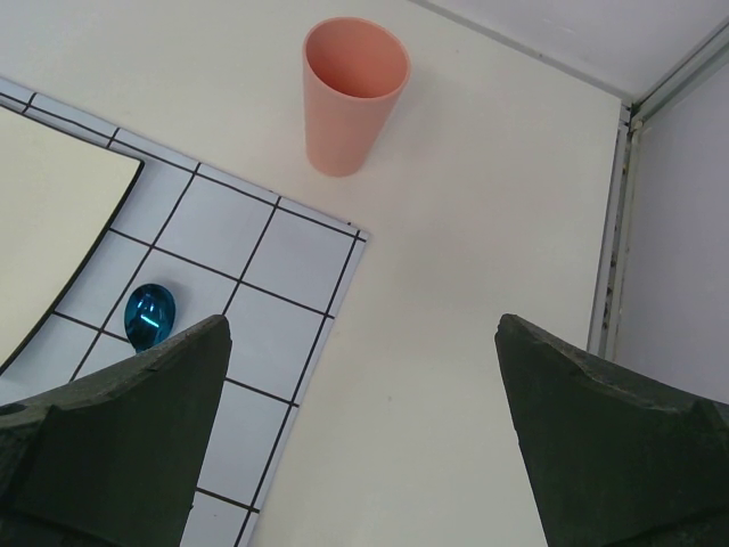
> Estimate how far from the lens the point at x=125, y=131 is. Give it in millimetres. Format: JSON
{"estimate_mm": 425}
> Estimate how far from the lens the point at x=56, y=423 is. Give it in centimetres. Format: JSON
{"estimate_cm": 6.7}
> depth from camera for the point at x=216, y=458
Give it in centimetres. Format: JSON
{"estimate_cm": 34.3}
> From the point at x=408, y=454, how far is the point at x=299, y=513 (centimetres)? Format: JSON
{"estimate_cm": 10.0}
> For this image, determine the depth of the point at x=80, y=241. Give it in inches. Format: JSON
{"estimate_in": 14.6}
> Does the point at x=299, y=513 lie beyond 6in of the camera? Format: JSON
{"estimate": true}
